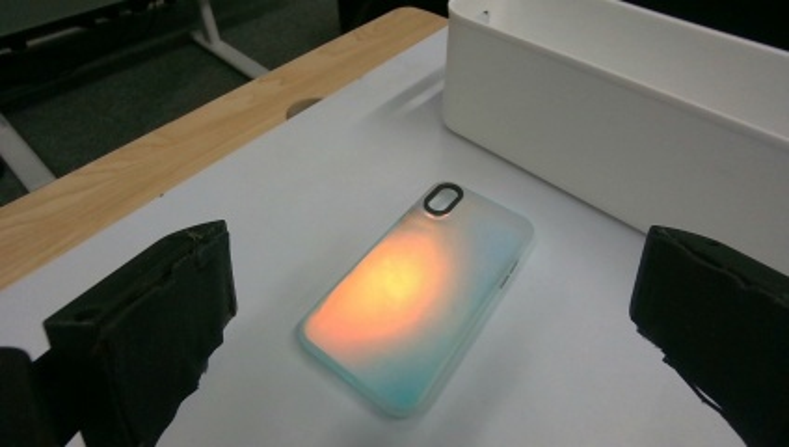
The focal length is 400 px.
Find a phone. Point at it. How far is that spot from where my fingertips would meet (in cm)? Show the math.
Where the fingertips would meet: pixel (431, 247), depth ≈ 11.2 cm
Phone: pixel (389, 330), depth ≈ 21.5 cm
Ahead = object depth − fingertip depth = 21.5 − 11.2 = 10.3 cm
Right of the fingertips ≈ -1.2 cm
Down from the fingertips ≈ 5.1 cm
Total distance = √(ahead² + right² + down²) = √(10.3² + (-1.2)² + 5.1²) = 11.6 cm
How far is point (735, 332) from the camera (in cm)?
6.1
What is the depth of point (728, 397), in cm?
6.2
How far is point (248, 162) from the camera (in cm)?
29.4
